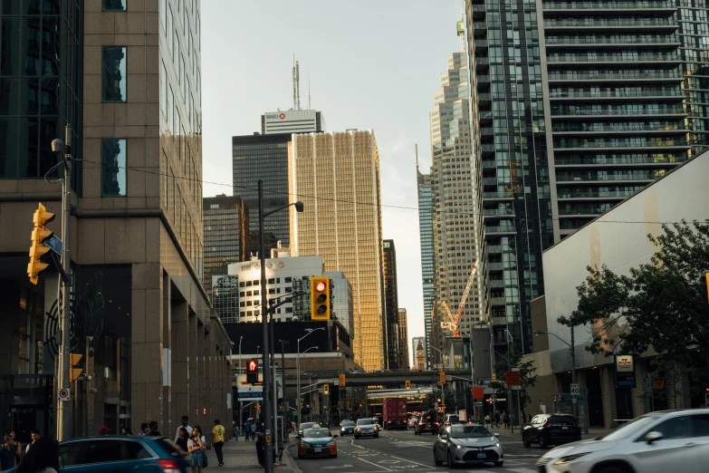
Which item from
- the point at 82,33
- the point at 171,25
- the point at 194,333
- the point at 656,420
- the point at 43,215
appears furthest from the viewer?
the point at 194,333

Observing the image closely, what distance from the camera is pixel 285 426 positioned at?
73.2 m

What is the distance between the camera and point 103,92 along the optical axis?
34.5 m

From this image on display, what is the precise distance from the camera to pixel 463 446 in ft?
90.0

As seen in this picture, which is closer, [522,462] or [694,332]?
[522,462]

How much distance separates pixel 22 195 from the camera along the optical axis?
102 ft

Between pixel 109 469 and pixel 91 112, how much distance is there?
21863mm

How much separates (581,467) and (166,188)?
2540cm

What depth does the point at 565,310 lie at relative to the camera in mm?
75375

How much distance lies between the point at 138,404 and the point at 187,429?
590 cm

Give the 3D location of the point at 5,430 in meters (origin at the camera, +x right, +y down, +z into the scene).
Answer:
(-13.79, 7.68, 34.09)

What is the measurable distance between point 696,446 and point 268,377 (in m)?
18.8

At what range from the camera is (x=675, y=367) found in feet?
154

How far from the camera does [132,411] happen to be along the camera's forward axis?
3281 centimetres

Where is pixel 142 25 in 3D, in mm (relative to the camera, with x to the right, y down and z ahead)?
(-8642, -8586, 35156)

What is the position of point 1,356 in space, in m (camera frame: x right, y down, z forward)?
(-15.66, 5.32, 38.22)

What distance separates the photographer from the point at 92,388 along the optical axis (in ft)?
137

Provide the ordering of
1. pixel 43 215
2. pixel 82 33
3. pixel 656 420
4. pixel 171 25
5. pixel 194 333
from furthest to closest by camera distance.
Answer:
pixel 194 333, pixel 171 25, pixel 82 33, pixel 43 215, pixel 656 420

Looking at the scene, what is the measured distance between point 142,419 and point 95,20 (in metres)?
16.0

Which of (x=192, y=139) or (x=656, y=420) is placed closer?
(x=656, y=420)

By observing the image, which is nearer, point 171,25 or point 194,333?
point 171,25

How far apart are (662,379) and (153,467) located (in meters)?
36.2

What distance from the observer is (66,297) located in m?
20.2
